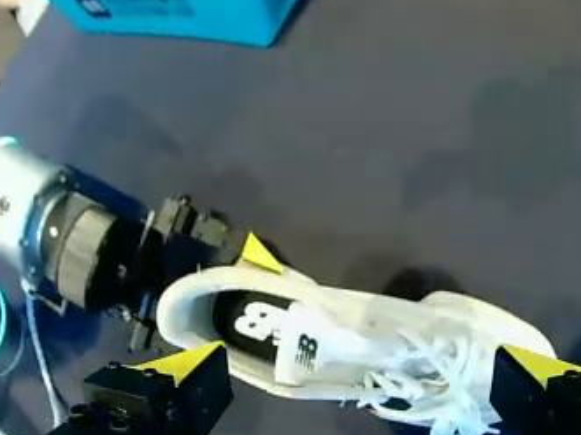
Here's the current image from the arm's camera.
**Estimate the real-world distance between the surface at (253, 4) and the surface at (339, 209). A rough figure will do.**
0.22m

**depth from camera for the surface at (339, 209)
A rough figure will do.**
0.32m

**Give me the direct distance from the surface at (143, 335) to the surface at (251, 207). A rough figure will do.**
0.15m

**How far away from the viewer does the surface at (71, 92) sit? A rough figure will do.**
0.45m

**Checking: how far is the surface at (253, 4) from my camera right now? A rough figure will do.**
0.32m

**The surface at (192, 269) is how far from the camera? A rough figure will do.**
0.30m

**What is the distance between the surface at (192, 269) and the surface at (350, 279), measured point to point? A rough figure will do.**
0.13m

